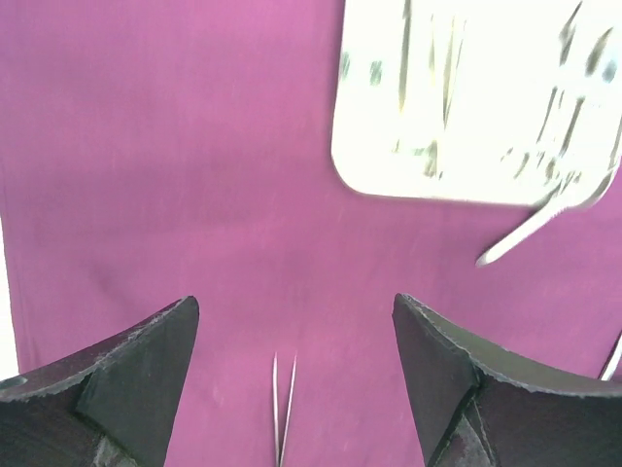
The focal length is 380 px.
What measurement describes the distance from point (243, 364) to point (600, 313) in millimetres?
334

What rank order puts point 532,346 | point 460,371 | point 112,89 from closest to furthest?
point 460,371, point 112,89, point 532,346

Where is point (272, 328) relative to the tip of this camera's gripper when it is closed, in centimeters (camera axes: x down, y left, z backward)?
(4.5, 2.6, -14.0)

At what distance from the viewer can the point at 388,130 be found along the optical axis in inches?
10.91

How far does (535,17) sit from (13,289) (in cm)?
41.7

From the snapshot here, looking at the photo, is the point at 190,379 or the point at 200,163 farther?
the point at 190,379

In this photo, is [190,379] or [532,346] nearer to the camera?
[190,379]

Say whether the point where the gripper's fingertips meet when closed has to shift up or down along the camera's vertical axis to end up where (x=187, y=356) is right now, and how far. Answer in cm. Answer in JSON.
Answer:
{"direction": "down", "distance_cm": 1.8}

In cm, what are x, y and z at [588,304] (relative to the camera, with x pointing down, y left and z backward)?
(6.3, -25.4, -35.1)

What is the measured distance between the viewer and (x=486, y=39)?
0.279 meters

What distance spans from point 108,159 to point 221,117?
0.077 m

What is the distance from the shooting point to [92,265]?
252 millimetres

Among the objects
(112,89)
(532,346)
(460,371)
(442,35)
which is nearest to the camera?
(460,371)

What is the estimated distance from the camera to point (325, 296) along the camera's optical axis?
0.292 metres

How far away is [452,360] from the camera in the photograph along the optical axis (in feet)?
0.290

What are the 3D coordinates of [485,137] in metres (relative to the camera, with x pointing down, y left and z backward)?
(-0.077, -0.132, -0.295)

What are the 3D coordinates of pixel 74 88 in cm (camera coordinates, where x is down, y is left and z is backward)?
(-9.1, 14.9, -23.0)

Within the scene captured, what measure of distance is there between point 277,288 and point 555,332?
265 mm

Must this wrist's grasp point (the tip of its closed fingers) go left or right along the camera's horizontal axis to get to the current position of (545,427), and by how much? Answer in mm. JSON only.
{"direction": "right", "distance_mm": 41}

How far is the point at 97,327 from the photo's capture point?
261mm

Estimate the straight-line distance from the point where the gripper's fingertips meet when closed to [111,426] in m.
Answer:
0.078

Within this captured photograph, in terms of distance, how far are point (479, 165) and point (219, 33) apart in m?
0.213

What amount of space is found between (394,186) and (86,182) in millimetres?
212

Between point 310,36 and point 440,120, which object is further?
point 440,120

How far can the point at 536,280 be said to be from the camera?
33.2 centimetres

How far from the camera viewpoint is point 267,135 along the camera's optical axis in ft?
0.852

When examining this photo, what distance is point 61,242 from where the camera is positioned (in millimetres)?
246
